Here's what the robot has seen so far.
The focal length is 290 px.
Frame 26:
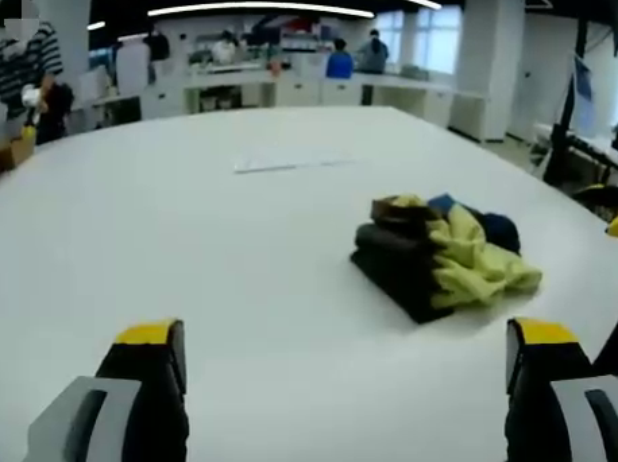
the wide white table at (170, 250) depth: 35.0cm
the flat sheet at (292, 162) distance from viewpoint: 58.7cm
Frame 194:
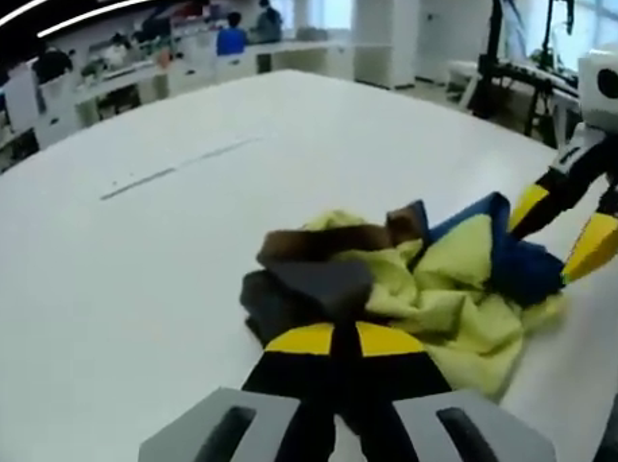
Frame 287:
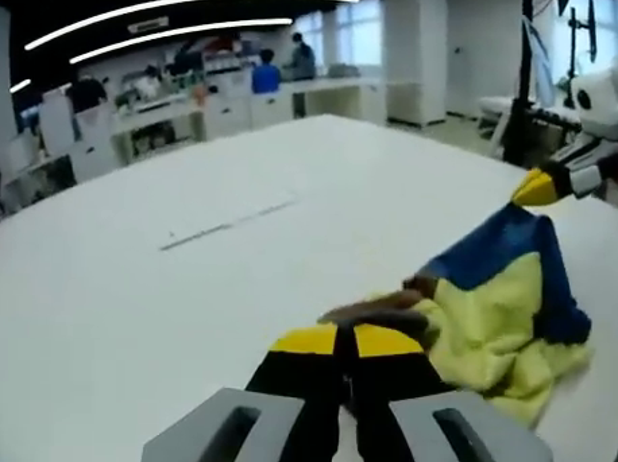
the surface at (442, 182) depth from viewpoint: 51.0cm
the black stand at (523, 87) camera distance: 57.7cm
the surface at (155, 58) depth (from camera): 415.7cm
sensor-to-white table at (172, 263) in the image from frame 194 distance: 25.0cm
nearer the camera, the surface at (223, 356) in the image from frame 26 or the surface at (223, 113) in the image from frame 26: the surface at (223, 356) in the image from frame 26
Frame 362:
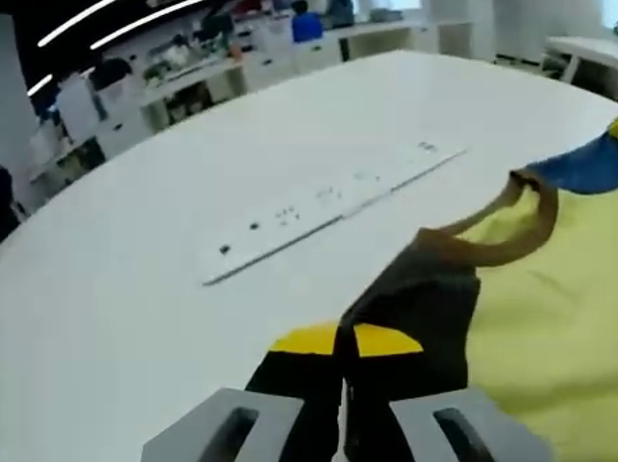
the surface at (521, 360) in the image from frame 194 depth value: 14.5cm
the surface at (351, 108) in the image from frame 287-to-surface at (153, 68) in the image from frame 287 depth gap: 134.0cm
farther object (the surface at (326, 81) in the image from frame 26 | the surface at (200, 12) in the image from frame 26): the surface at (200, 12) in the image from frame 26
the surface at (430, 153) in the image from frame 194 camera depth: 39.3cm
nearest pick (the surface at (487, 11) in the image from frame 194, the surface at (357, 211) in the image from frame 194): the surface at (357, 211) in the image from frame 194
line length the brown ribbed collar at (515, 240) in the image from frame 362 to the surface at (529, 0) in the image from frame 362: 454.6cm
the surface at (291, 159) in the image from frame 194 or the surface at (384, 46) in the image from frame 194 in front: the surface at (291, 159) in the image from frame 194
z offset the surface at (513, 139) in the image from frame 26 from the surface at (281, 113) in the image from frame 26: 262.3cm
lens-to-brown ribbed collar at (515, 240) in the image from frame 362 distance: 16.2cm
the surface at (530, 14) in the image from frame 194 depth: 204.0cm
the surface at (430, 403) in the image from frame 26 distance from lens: 18.5cm
